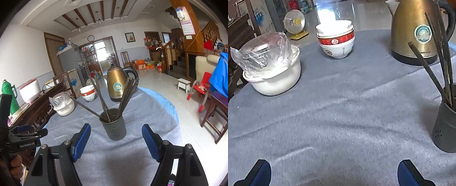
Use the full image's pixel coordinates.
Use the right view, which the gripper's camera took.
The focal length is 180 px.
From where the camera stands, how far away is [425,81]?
0.441 m

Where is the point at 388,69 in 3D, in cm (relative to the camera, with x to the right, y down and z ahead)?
(13.1, -6.7, 50.6)

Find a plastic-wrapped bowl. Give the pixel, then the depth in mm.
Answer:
[271,69], 442 mm

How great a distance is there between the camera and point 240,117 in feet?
1.504

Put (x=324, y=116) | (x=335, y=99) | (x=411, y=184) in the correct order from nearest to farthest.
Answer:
1. (x=411, y=184)
2. (x=324, y=116)
3. (x=335, y=99)

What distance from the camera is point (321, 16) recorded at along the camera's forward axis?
3.366m

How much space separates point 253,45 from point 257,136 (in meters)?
0.236

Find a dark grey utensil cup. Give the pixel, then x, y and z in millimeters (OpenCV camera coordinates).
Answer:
(454, 117), at (168, 32, 234)

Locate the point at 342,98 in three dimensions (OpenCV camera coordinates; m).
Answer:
(0.002, 0.012, 0.444)

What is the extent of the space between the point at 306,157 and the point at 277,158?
0.207ft

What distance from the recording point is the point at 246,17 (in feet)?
2.567

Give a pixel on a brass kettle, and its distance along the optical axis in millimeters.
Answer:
(417,27), 435 millimeters

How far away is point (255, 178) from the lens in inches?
3.25

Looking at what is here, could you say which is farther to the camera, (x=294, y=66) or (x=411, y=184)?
(x=294, y=66)

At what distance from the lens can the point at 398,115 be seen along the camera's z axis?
371 mm

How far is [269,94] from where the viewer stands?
49.7 centimetres

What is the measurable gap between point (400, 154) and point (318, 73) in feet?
1.149

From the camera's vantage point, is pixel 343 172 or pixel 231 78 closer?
pixel 343 172

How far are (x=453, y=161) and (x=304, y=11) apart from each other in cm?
412.0

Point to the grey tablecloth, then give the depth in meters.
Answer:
[334, 123], 0.387 meters

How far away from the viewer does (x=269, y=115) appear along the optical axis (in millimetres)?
444
